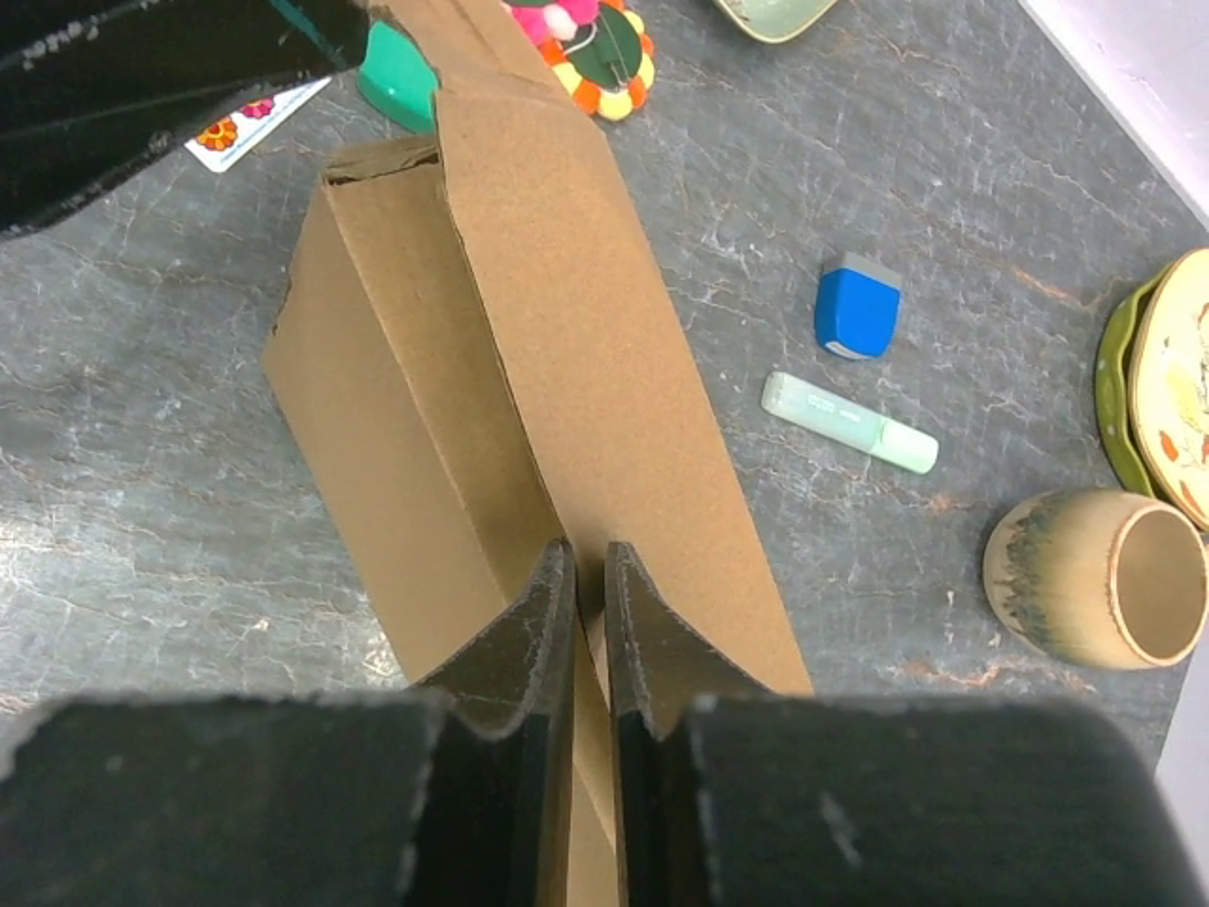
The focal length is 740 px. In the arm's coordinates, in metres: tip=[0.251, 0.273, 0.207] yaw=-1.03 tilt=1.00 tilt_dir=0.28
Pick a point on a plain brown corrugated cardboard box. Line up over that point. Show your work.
Plain brown corrugated cardboard box: at (480, 367)
Going straight down, the gripper lands at: (432, 538)
Offset right in the image ≈ -0.021 m, after correcting for the viewing angle (in raw pixels, the point is right of the landing spot)
Offset up in the image ≈ 0.039 m
Image right, in the arm's axes = (cos(yaw), sin(yaw)) = (cos(-1.03), sin(-1.03)) = (0.515, -0.857)
Image up, in the arm's axes = (-sin(yaw), cos(yaw)) = (0.857, 0.515)
Move = offset right × image right + offset up × image up = -0.021 × (0.515, -0.857) + 0.039 × (0.857, 0.515) = (0.023, 0.038) m
Target = tip + move = (0.251, 0.273) + (0.023, 0.038) = (0.274, 0.311) m
Distance to move = √(0.023² + 0.038²) = 0.044 m
Lined up before moving (within 0.02 m)? 0.044 ≥ 0.02, so no
